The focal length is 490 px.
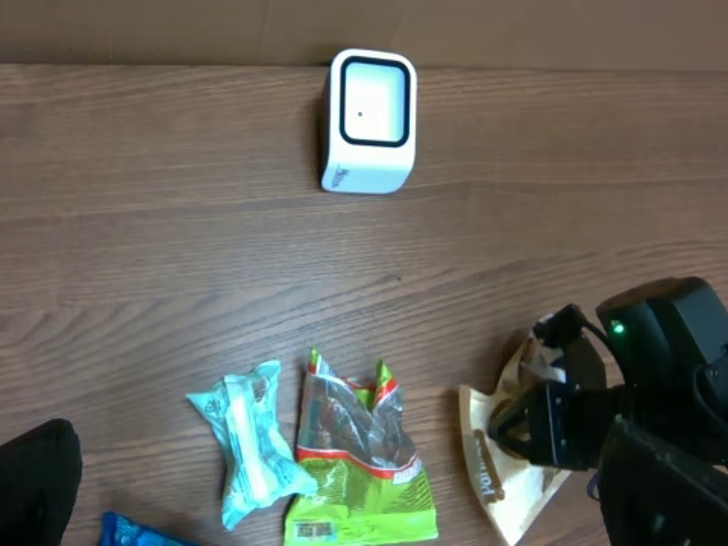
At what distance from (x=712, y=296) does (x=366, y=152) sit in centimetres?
30.3

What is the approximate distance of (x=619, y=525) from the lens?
0.087 metres

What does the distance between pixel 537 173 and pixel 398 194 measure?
19.4 cm

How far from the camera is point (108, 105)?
48.5 centimetres

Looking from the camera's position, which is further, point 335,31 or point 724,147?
point 724,147

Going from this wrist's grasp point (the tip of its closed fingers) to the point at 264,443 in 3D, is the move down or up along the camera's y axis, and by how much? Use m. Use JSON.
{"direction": "down", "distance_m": 0.108}

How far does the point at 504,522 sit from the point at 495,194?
13.90 inches

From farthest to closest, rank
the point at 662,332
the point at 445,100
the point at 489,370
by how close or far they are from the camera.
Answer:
the point at 445,100 > the point at 489,370 > the point at 662,332

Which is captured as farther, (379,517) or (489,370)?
(489,370)

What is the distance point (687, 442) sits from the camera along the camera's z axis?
0.333 m

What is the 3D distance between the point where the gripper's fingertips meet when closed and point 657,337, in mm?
315

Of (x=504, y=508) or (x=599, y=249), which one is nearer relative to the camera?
(x=504, y=508)

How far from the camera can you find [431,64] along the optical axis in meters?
0.624

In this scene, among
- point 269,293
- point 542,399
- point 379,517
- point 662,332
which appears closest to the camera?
point 662,332

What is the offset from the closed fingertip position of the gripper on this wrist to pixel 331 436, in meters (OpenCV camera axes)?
(-0.022, 0.108, 0.332)

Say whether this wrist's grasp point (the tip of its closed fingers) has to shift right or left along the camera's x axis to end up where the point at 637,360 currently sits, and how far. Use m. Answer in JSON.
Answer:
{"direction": "right", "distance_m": 0.196}

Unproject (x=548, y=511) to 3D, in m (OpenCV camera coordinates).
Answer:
(0.186, 0.242, 0.508)

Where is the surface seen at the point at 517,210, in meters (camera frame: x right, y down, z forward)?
(0.183, -0.075, 0.603)

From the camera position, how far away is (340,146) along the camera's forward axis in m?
0.478

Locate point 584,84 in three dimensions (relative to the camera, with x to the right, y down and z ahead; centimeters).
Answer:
(30.4, -26.1, 69.8)

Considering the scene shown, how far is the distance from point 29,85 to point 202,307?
0.283 metres

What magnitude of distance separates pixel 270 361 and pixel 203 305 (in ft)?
0.277

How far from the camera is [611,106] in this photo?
0.701 metres

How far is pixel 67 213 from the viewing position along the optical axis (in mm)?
444

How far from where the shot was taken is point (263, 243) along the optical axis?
49.5cm

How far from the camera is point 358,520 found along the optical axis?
1.420 ft

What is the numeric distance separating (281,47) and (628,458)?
551 mm
